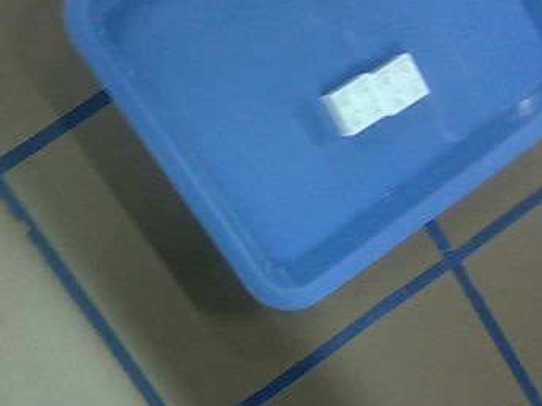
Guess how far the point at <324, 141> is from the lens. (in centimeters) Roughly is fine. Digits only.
52
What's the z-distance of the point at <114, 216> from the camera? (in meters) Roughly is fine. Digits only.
0.50
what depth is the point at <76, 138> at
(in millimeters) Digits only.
490
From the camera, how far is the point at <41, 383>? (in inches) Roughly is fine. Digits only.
20
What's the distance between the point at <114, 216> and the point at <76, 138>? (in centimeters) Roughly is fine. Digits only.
6
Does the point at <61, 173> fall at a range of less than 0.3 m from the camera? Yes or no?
no
